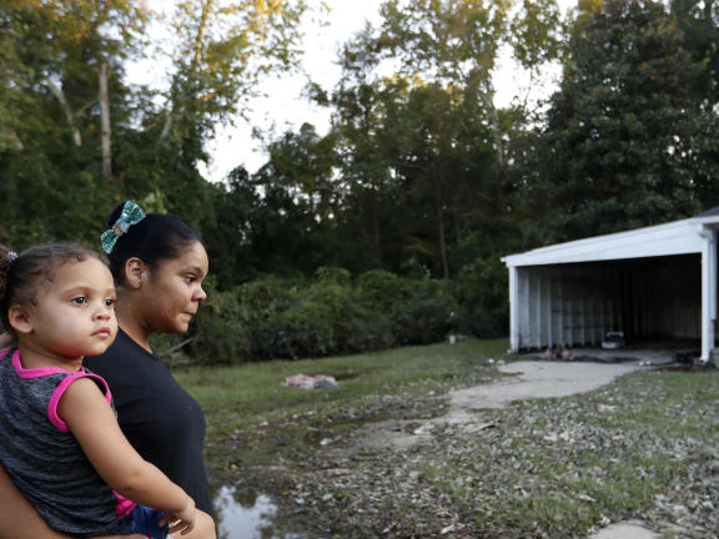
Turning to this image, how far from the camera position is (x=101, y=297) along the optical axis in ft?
4.22

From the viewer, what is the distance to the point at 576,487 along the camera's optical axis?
4.55m

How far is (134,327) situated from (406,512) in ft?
11.1

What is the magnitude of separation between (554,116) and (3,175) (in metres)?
16.6

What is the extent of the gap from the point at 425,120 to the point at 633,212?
11.9 meters

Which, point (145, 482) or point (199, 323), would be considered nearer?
point (145, 482)

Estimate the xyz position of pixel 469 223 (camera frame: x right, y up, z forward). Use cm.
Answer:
(490, 199, 2750)

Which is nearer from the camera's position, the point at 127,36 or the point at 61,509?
the point at 61,509

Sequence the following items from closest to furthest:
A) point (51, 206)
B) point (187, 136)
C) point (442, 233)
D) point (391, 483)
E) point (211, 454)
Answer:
point (391, 483) → point (211, 454) → point (51, 206) → point (187, 136) → point (442, 233)

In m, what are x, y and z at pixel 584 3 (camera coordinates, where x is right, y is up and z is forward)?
(9.77, 11.48, 27.06)

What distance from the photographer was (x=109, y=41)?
20115mm

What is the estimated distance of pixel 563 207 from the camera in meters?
21.2

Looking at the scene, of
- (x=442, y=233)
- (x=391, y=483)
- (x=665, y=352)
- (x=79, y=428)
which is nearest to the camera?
(x=79, y=428)

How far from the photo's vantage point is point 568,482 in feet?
15.3

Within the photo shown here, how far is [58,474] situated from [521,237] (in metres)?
25.8

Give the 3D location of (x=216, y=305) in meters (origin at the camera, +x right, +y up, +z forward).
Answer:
(-3.25, -0.84, 14.84)

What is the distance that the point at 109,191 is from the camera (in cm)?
1886

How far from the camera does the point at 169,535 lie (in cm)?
128

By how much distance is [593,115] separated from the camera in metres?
19.5

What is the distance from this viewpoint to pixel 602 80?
19.9 m

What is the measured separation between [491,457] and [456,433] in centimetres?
106

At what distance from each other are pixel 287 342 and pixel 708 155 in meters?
15.0

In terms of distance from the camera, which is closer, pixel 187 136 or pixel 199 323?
pixel 199 323
